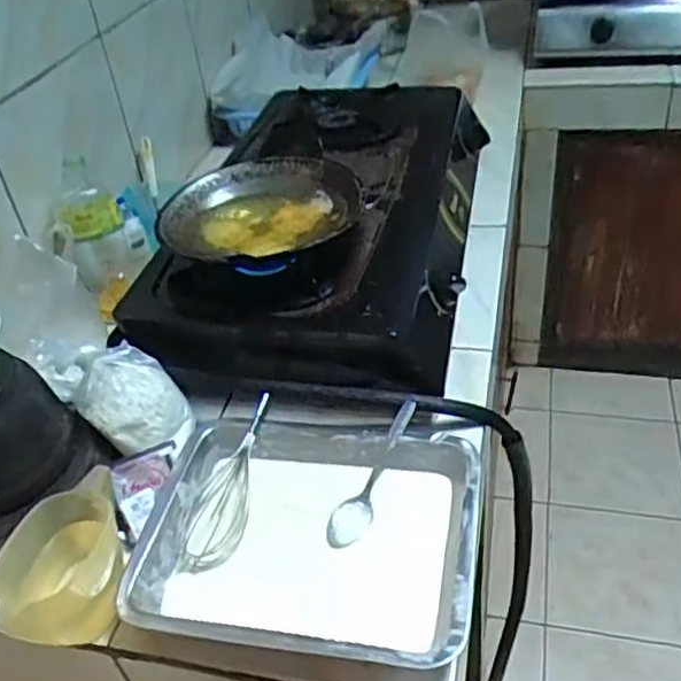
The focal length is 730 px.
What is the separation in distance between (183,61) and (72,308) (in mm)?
597

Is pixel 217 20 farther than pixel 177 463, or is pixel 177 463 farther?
pixel 217 20

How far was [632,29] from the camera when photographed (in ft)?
4.903

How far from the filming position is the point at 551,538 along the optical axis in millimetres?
1492

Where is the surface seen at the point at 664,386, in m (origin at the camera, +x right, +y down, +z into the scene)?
(0.819, 0.116, 1.843)

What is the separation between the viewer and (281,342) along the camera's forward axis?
797mm

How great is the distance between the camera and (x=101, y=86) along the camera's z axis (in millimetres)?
1023

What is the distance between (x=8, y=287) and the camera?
801 millimetres

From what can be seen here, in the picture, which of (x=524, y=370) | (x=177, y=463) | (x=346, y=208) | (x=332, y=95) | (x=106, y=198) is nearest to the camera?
(x=177, y=463)

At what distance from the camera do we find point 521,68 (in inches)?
61.01

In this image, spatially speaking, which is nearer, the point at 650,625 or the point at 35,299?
the point at 35,299

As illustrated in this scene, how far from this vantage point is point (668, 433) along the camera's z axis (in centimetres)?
172.1

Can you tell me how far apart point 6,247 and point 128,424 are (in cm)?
24.0

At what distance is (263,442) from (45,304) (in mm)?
293

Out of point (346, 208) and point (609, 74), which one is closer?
point (346, 208)

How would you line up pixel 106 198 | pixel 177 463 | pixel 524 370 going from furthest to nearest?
1. pixel 524 370
2. pixel 106 198
3. pixel 177 463

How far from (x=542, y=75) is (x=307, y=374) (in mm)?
1050

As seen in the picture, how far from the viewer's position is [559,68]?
155.0 centimetres

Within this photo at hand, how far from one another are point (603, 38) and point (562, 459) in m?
0.909

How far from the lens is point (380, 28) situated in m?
1.609

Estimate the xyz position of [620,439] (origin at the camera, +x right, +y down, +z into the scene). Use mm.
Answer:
(658, 232, 1710)

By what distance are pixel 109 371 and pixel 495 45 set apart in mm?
1130

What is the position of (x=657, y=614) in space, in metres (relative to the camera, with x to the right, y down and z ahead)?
(0.600, 0.519, 1.377)
